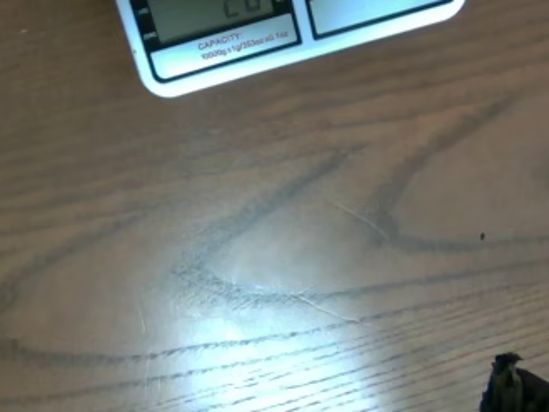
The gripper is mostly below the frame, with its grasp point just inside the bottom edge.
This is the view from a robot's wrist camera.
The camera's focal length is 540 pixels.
EE-frame delta to the display near column 226, row 0 - 0.4 cm to the left, then 5.0 cm up, then 17.9 cm forward
